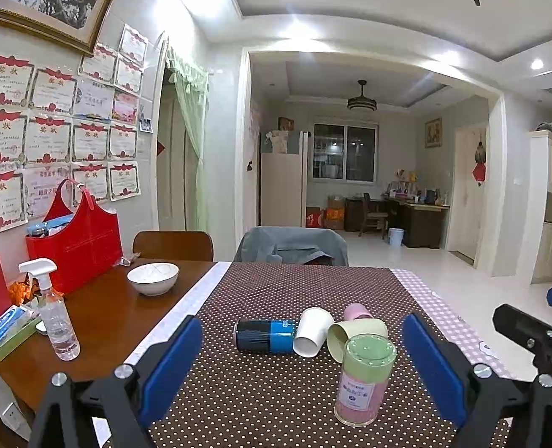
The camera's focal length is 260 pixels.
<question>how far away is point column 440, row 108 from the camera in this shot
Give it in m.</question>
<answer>Approximately 3.67 m.</answer>
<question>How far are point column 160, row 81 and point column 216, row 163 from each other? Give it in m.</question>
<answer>~1.12 m</answer>
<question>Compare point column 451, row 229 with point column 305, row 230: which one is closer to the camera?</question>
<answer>It looks like point column 305, row 230 is nearer.</answer>
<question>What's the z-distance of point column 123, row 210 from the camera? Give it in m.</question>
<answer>Maybe 1.29 m.</answer>
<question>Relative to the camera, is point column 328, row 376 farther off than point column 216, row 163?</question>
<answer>No.</answer>
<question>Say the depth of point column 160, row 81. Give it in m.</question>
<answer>Around 1.50 m.</answer>
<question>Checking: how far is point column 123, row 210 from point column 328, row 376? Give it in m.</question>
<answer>Estimated: 1.36 m.</answer>
